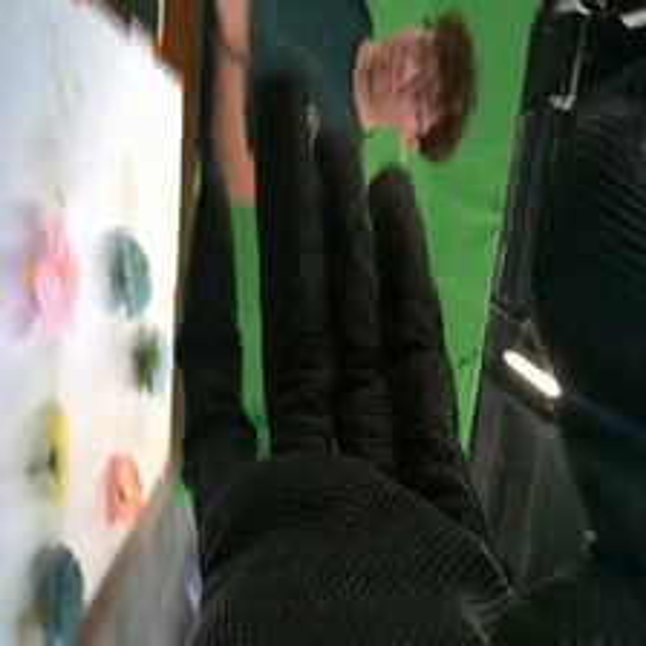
The depth of the teal flower at x=128, y=275 is 29.6 centimeters.
The depth of the orange flower at x=122, y=491 is 32.2 centimeters.
The depth of the pink flower at x=56, y=275 is 20.8 centimeters.
The depth of the yellow flower at x=50, y=451 is 23.9 centimeters.
The depth of point x=70, y=235 is 24.2 centimeters.
The depth of point x=111, y=465 is 32.2 centimeters.
From the lens, point x=125, y=428 is about 34.3 centimeters away.
